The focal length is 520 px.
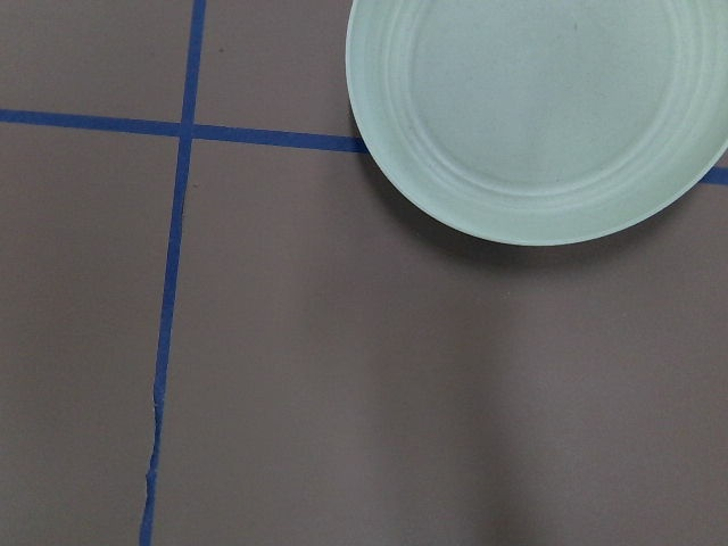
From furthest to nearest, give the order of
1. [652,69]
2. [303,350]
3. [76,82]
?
[76,82] > [303,350] > [652,69]

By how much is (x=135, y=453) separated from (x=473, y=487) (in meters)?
0.26

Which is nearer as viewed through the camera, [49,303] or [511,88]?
[511,88]

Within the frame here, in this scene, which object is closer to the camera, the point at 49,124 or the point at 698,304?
the point at 698,304

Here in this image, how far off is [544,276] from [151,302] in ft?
0.93

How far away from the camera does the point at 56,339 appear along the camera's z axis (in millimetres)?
414

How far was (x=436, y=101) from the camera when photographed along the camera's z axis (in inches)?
13.25

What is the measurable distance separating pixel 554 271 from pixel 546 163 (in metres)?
0.07

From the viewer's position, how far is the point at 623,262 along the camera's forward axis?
32.6cm

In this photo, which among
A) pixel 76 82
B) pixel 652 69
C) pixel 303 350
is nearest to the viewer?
pixel 652 69

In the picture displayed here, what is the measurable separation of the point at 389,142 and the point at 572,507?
263 mm

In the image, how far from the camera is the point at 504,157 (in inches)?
13.03

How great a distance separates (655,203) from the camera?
0.972ft

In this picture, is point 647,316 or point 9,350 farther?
point 9,350

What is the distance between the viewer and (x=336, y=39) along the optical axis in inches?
14.01

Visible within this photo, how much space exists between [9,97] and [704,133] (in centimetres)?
48.9

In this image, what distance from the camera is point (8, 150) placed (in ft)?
1.36

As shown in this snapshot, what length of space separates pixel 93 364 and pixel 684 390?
417 millimetres

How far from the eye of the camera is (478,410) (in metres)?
0.35

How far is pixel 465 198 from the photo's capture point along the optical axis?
0.33 meters

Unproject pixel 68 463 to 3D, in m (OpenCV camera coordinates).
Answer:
(-0.236, 0.154, 0.418)

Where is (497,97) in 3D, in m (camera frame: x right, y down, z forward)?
(0.084, -0.110, 0.331)

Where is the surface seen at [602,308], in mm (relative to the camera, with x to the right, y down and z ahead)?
(150, 24, 330)
